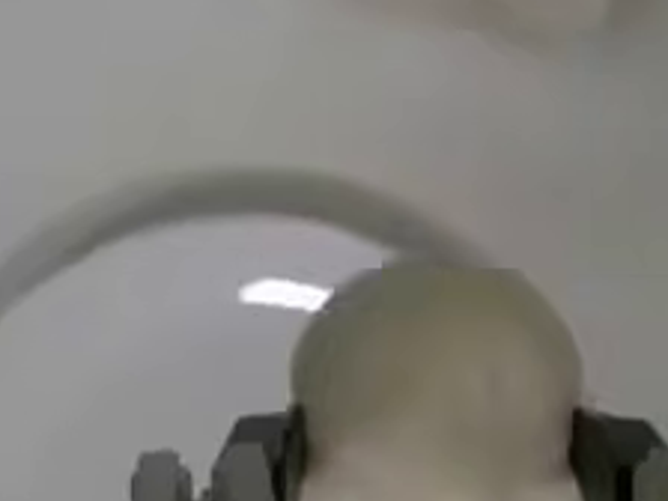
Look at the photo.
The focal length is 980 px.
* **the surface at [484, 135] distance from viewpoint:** 50.3cm
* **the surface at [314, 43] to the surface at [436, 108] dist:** 7.1cm
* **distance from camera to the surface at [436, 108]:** 49.9cm
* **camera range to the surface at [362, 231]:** 49.5cm
